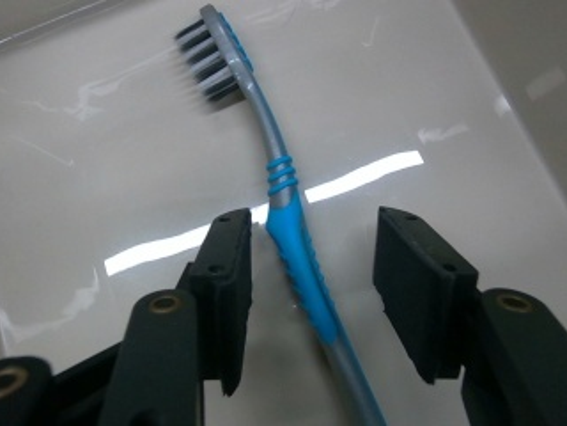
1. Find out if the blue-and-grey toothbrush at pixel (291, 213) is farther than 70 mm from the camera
yes
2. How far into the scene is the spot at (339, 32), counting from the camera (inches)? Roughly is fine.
5
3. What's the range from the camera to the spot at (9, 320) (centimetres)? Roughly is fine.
12
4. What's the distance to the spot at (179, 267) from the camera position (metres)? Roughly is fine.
0.12
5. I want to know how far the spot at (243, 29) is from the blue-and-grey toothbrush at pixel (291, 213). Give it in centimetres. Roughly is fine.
7
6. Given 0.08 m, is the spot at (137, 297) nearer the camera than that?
no
